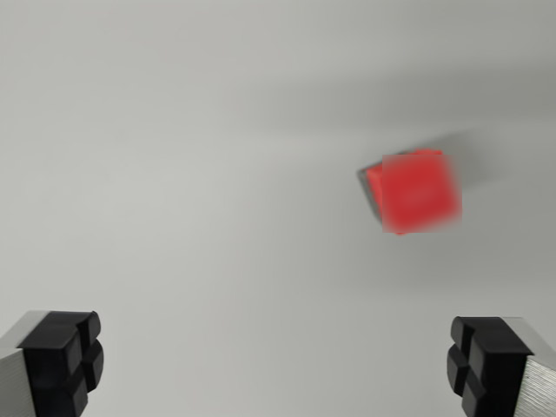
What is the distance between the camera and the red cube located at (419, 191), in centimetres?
36
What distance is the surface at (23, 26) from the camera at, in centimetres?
45
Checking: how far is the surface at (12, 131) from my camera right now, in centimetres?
47
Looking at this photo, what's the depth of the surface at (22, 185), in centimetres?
48
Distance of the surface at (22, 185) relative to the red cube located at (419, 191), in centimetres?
41
